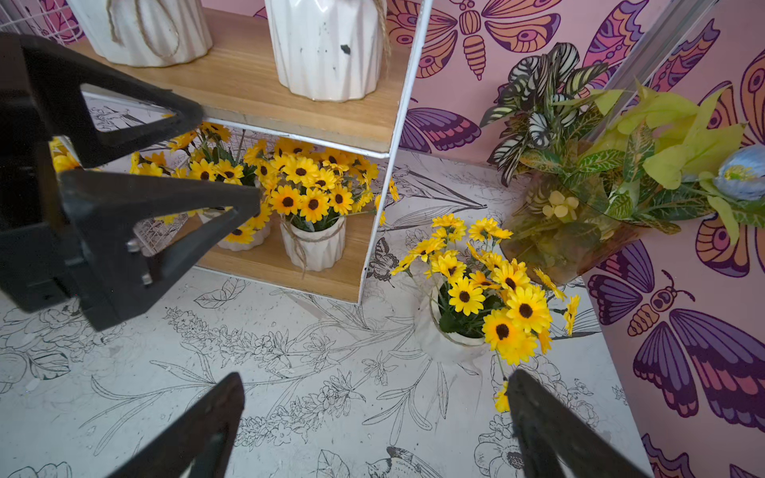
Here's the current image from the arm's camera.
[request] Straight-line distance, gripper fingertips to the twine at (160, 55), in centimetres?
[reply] 27.9cm
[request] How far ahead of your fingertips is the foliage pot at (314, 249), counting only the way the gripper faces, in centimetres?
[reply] 24.7cm
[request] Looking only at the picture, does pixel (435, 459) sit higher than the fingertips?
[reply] No
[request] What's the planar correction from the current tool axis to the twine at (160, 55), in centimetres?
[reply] 17.4cm left, then 11.2cm up
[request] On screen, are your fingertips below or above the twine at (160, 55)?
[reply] Below
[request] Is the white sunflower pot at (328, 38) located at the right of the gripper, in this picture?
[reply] No
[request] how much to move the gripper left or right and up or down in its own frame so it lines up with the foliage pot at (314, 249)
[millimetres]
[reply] 83mm left, then 88mm down
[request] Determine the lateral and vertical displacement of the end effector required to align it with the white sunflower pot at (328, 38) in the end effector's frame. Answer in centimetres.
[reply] 3.5cm left, then 11.8cm up
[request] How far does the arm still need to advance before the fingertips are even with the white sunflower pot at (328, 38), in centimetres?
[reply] 15.8cm
